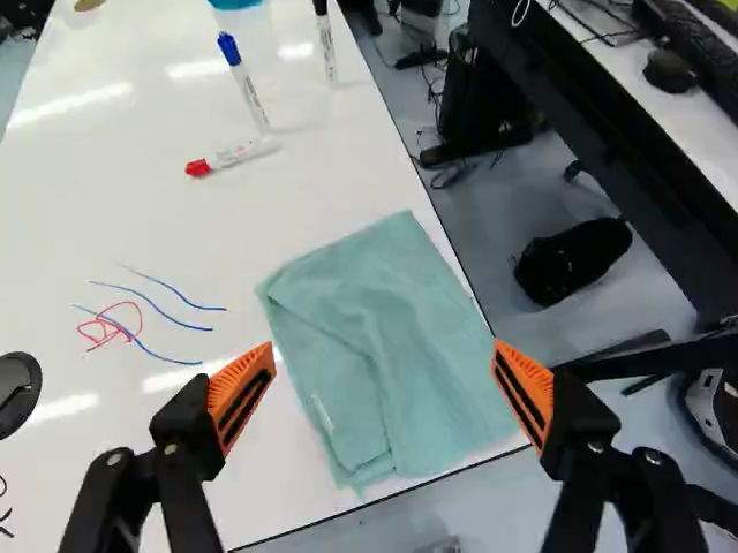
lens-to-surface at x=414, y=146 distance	1472 mm
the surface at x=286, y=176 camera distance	366 mm
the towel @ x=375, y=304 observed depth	272 mm
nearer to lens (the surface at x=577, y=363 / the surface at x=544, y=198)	the surface at x=577, y=363
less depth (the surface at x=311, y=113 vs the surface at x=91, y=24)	the surface at x=311, y=113
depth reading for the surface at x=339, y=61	455 mm
